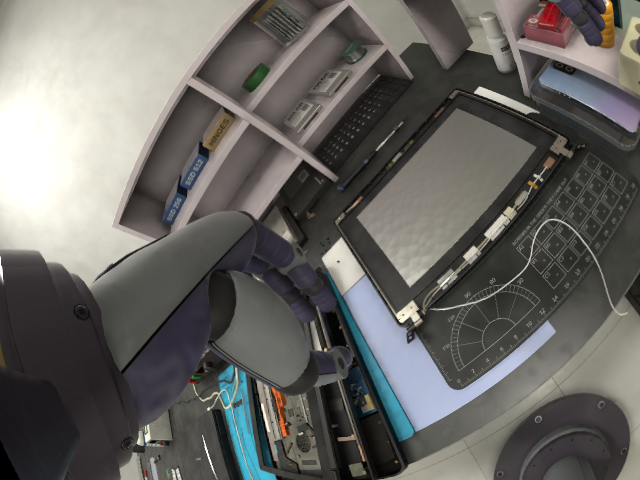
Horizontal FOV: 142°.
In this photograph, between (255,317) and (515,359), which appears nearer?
(255,317)

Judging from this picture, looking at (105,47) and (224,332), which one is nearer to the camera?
(224,332)

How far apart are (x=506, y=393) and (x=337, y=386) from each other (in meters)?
0.219

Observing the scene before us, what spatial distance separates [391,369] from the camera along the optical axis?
0.296 meters

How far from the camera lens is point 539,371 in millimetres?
173

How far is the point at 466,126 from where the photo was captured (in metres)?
0.329

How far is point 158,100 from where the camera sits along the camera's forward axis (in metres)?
1.053

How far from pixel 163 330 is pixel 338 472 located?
343 millimetres

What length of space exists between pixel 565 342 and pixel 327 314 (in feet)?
1.101

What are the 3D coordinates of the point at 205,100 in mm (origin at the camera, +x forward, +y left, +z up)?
(435, 232, 283)

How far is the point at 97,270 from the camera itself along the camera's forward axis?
1.492 m

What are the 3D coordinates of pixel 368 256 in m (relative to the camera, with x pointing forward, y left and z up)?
(0.384, -0.073, -0.025)

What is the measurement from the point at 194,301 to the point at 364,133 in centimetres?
50.1

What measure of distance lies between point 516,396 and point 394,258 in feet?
0.796

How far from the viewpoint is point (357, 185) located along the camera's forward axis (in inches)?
18.12

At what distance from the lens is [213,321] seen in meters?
0.073

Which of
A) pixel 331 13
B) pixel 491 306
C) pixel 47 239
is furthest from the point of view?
pixel 47 239

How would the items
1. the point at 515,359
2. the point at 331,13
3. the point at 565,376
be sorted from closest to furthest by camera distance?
the point at 515,359 → the point at 331,13 → the point at 565,376

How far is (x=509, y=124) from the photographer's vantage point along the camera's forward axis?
0.275 metres

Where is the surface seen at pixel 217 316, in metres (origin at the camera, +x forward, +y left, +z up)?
(0.073, 0.032, -0.024)

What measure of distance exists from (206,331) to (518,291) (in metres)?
0.295

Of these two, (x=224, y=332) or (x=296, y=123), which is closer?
(x=224, y=332)

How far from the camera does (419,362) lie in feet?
0.902
